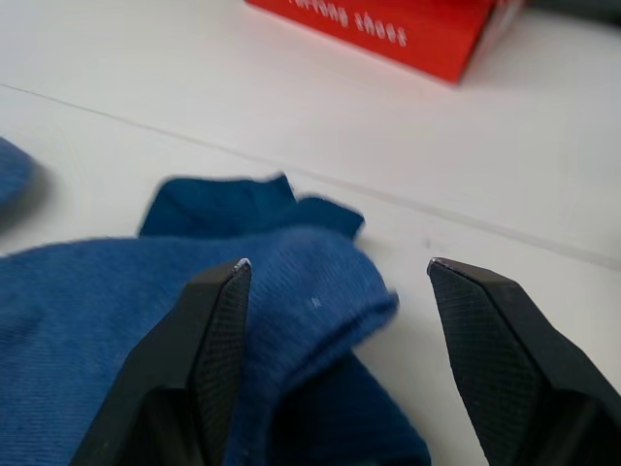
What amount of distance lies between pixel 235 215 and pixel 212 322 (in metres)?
0.106

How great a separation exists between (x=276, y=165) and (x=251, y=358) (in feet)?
0.443

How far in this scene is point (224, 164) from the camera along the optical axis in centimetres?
20.7

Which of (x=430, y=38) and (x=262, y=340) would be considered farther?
(x=430, y=38)

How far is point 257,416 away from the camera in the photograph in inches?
3.36

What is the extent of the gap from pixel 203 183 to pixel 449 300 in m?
0.128

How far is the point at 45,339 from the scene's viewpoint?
108 millimetres

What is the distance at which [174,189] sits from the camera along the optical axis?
6.91 inches

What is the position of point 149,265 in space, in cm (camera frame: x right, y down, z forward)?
(-5.2, 1.1, 12.3)

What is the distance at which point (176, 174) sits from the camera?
199mm

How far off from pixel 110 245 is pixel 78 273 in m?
0.015

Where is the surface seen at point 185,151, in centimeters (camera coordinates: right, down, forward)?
(-6.9, -4.5, 21.2)

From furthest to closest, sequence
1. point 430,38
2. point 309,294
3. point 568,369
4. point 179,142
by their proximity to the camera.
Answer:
1. point 430,38
2. point 179,142
3. point 309,294
4. point 568,369

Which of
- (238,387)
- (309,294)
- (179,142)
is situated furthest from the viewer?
(179,142)

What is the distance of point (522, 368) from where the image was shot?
2.46 inches

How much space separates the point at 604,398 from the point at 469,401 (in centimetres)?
2.8

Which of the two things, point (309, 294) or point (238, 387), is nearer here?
point (238, 387)

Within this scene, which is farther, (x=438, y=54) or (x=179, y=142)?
(x=438, y=54)

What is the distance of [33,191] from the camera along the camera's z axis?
0.184 m

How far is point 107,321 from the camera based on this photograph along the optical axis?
0.370 ft

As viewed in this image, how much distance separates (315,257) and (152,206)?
0.304 ft

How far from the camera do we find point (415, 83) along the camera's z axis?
0.288m

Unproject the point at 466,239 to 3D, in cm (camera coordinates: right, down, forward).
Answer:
(7.9, 0.4, 19.0)
